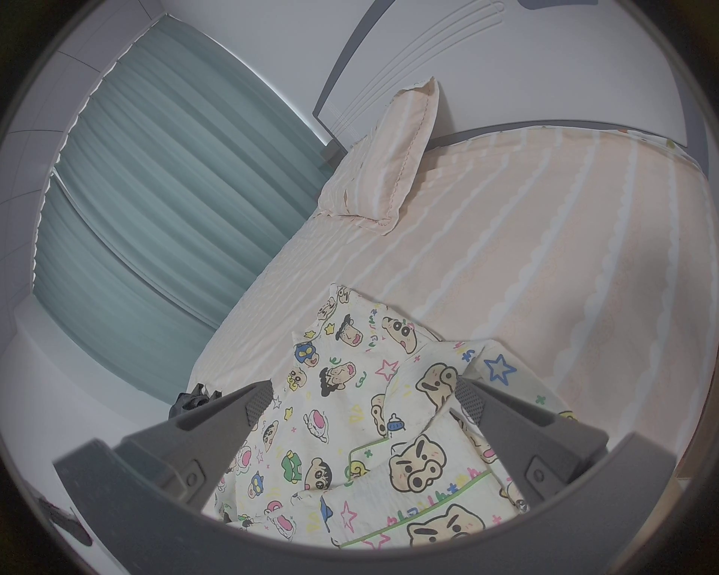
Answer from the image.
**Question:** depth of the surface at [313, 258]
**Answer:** 613 millimetres.

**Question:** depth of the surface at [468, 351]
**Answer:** 144 millimetres.

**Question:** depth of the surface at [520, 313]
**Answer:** 152 millimetres.

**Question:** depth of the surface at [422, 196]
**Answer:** 404 millimetres.

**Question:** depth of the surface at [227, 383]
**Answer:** 515 millimetres.

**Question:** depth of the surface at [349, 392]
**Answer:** 226 millimetres.

